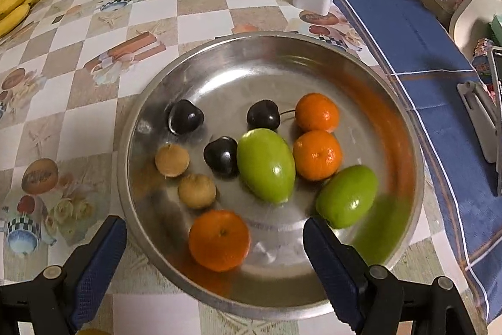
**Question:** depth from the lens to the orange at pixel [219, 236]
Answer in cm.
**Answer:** I'd say 15.3 cm.

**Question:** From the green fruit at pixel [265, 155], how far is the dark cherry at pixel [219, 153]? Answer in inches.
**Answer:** About 1.4 in, straight-line.

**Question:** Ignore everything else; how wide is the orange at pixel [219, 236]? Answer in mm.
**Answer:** 40 mm

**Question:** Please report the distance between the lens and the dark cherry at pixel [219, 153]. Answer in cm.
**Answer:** The dark cherry at pixel [219, 153] sits about 19.3 cm away.

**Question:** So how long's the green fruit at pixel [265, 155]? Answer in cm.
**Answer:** I make the green fruit at pixel [265, 155] about 5.4 cm.

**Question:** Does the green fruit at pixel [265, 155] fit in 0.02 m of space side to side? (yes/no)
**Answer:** No

